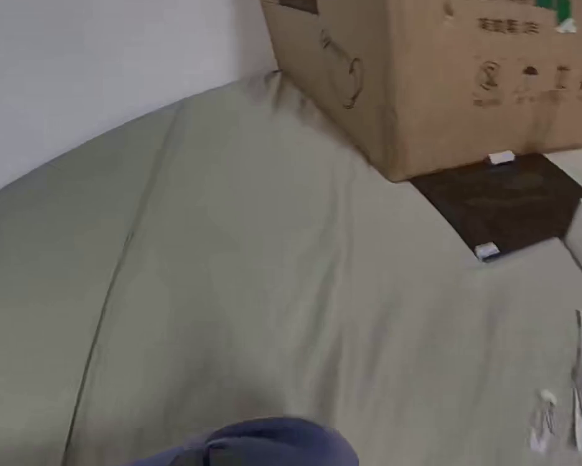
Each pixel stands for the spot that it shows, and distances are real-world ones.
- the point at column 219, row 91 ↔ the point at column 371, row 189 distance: 567 mm.
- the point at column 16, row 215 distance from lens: 643 mm.
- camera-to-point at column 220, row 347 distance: 325 mm.
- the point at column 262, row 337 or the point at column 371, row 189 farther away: The point at column 371, row 189.
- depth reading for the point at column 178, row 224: 480 mm.
